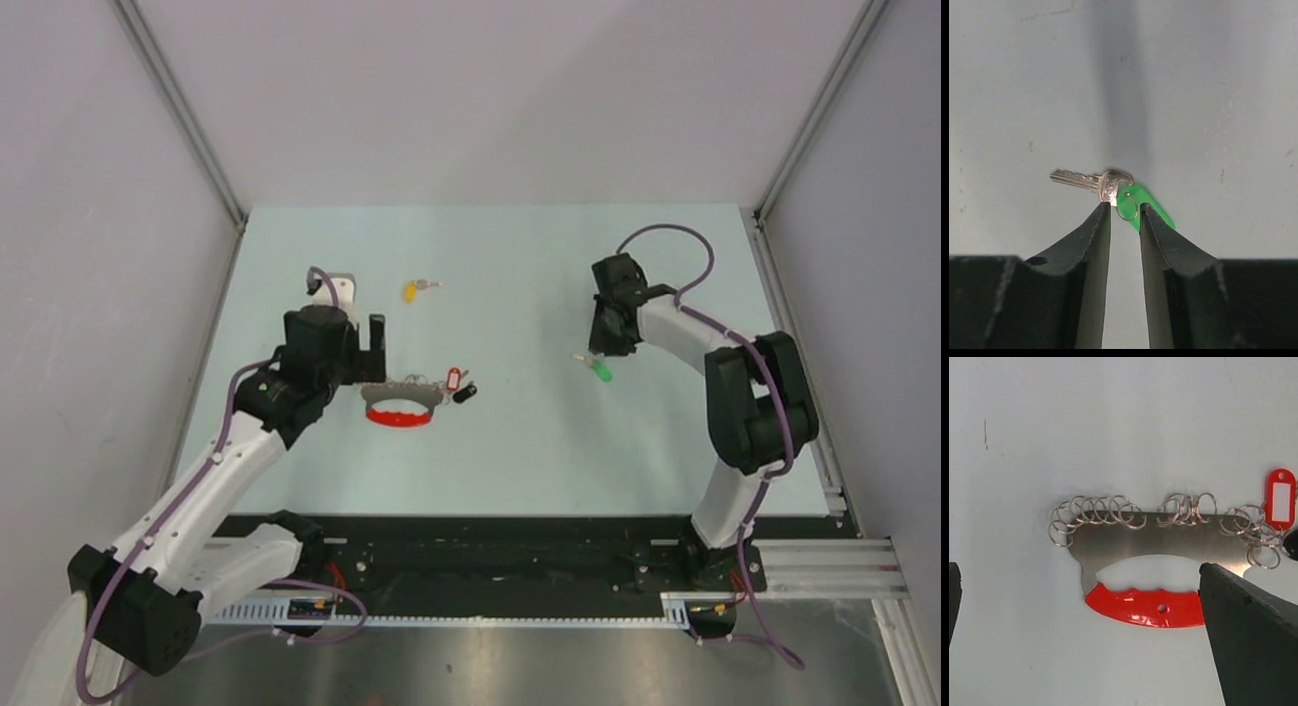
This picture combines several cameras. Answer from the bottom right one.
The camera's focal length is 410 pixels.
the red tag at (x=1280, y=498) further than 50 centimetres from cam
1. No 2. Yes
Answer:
1. No
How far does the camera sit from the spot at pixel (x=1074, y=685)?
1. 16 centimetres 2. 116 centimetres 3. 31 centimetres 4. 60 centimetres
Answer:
3. 31 centimetres
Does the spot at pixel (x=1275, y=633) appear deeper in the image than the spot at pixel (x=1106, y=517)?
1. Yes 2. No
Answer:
2. No
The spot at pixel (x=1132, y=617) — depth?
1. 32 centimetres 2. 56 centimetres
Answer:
1. 32 centimetres
